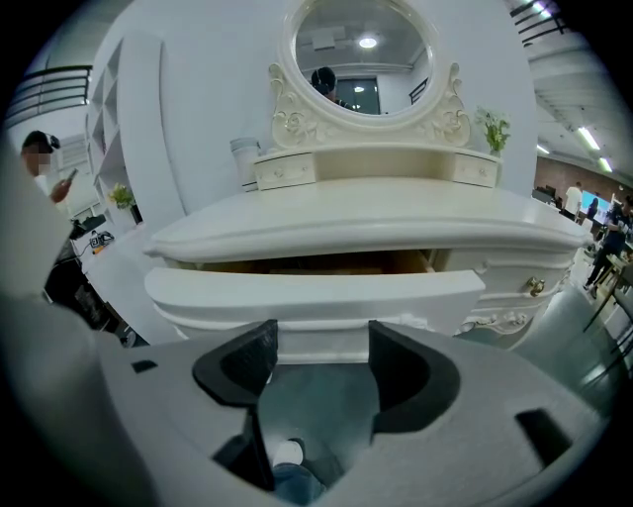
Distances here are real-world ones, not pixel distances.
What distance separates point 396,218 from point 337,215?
52 mm

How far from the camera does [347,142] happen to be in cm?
39.8

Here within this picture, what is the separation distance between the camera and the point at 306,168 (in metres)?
0.36

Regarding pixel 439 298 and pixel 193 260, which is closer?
pixel 439 298

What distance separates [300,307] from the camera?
0.321 ft

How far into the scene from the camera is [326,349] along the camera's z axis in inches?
3.93

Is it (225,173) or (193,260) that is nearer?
(193,260)

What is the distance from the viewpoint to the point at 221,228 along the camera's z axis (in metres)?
0.15

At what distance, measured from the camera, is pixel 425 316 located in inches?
3.56

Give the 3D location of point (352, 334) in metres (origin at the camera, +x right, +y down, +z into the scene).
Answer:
(0.024, 0.061, 0.095)

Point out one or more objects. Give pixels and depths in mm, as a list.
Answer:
- tabletop [366, 233]: 118 mm

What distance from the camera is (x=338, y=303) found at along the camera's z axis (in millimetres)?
96

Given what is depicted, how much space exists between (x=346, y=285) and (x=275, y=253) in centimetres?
7.0

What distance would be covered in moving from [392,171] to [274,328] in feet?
1.58

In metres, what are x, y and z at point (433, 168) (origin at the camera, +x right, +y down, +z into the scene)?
(0.348, -0.240, 0.352)

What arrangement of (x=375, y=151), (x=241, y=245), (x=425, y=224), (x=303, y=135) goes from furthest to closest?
1. (x=303, y=135)
2. (x=375, y=151)
3. (x=241, y=245)
4. (x=425, y=224)

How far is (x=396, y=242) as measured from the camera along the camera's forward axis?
119 millimetres

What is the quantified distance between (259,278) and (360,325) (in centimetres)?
8.5
